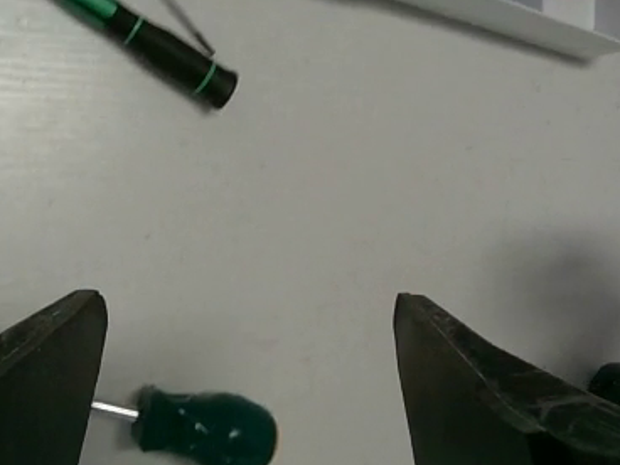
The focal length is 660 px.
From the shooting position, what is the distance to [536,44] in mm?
420

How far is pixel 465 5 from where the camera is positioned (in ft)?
1.17

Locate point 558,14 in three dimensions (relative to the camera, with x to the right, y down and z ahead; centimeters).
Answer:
(16.0, -14.1, 43.5)

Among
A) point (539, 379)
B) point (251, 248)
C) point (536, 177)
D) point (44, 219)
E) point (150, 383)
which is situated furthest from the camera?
point (536, 177)

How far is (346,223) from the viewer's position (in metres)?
0.34

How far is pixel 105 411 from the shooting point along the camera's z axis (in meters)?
0.27

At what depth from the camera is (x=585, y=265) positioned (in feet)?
1.51

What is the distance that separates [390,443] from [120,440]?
0.15 meters

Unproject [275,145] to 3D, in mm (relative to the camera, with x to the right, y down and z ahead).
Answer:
(-17, -41, 313)

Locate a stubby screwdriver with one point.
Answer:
[208, 432]

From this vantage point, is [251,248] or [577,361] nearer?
[251,248]

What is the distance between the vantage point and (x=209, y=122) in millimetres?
292

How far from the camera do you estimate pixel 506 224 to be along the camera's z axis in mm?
412

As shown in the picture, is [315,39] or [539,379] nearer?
[539,379]

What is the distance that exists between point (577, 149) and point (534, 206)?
5.9cm

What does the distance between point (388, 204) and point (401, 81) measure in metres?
0.07

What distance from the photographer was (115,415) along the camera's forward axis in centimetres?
27.0

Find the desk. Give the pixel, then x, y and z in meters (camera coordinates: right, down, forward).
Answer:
(384, 211), at (0.039, -0.011, 0.354)

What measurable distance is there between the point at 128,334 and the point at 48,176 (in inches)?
2.86
